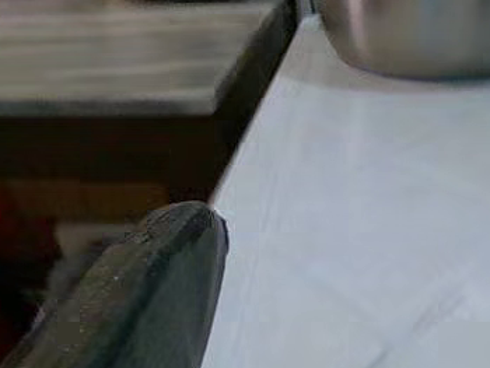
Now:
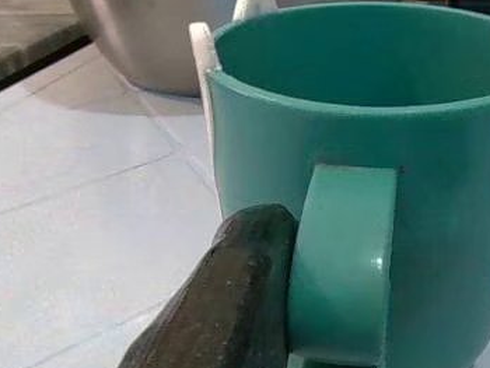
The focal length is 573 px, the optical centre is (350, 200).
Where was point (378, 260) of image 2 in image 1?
out of view
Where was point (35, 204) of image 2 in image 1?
[414, 143]
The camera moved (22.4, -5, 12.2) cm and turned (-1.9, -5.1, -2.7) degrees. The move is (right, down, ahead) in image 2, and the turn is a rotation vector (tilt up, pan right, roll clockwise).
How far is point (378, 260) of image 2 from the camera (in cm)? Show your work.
Same point in image 1: out of view, so can't triangulate
Depth by eye ~ 8.8 cm
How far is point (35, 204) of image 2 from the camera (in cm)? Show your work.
Same point in image 1: (414, 143)
Lens distortion: small
With the camera's turn undone = (414, 143) rotated by (1.9, 5.1, 2.7) degrees = (470, 127)
Parallax in x = 470 - 35 = 435 px
Pixels from centre = 470 - 350 = 120 px
Depth = (focal length * move right - pixels from centre * move ahead) / parallax = (573 * 22.4 - 120 * 12.2) / 435 = (12835.2 - 1464) / 435 = 11371.2 / 435 = 26.1 cm
